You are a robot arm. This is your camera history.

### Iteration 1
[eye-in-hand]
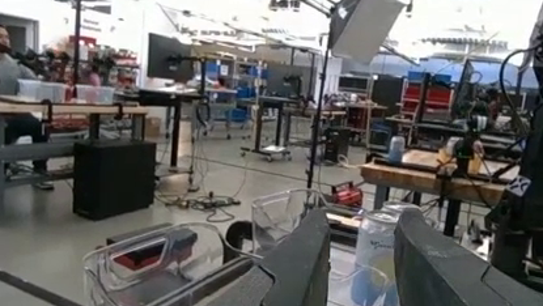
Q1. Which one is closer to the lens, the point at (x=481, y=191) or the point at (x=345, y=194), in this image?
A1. the point at (x=481, y=191)

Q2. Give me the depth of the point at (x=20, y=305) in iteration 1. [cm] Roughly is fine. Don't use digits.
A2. two hundred nineteen centimetres

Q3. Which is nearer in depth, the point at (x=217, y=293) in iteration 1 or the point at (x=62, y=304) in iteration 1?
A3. the point at (x=217, y=293) in iteration 1


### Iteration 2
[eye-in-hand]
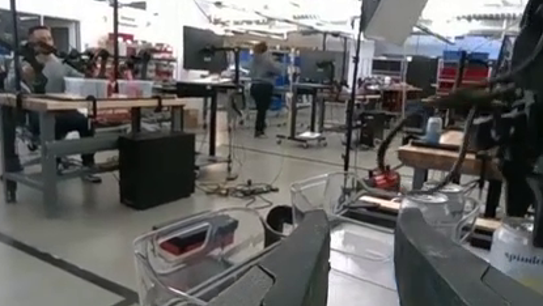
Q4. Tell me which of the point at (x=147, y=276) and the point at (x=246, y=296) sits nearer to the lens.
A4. the point at (x=246, y=296)

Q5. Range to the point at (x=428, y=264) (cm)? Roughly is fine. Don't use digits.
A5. seven centimetres

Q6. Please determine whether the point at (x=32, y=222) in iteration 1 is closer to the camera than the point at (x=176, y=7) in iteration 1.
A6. yes

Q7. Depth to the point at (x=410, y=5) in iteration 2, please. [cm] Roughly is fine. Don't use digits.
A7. two hundred thirty-four centimetres

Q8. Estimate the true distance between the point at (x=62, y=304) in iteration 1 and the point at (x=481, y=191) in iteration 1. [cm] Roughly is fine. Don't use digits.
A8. two hundred four centimetres

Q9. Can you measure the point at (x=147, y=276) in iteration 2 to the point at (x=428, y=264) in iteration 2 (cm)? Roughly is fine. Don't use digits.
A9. thirty-seven centimetres

